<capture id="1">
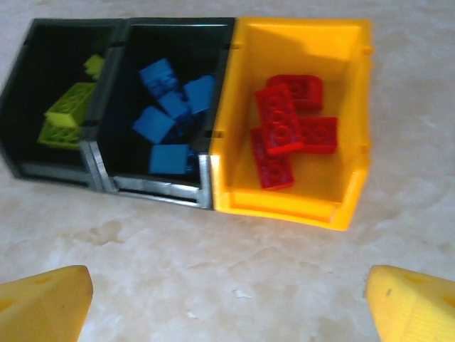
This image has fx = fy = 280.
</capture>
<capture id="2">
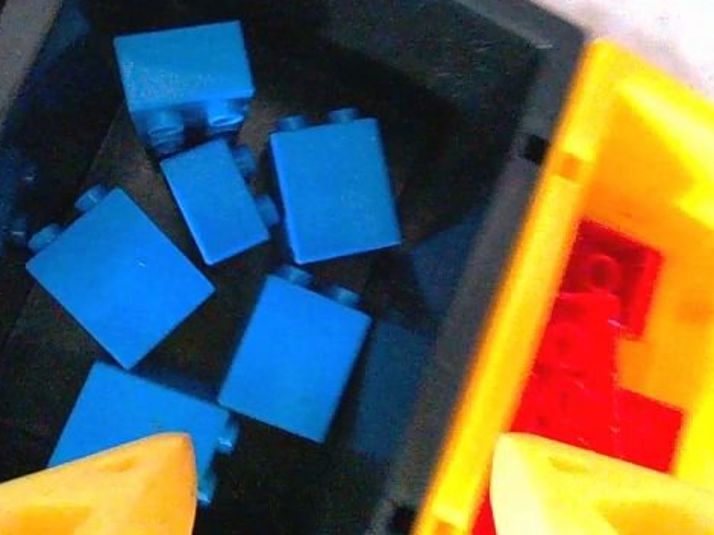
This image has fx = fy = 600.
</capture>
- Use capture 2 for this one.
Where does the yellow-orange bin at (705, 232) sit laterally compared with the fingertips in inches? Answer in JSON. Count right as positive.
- {"right_in": 5.1}
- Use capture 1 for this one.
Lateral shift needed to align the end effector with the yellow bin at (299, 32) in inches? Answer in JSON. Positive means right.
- {"right_in": 2.7}
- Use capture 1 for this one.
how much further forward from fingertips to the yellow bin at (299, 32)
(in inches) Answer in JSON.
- {"estimate_in": 8.8}
